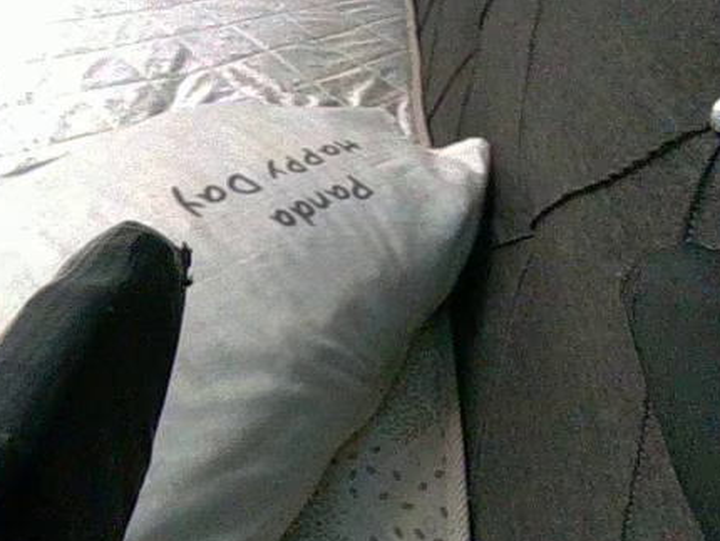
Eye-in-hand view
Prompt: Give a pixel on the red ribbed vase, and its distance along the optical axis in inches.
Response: I don't see any red ribbed vase in this image.

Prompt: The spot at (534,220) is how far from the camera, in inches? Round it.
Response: It's roughly 16 inches from the lens.

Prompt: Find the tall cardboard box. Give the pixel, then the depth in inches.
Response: I can't see the tall cardboard box here.

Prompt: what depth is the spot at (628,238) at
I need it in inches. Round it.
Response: The camera is 11 inches from the spot at (628,238).

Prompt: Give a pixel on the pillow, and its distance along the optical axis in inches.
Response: (287,273), 16 inches

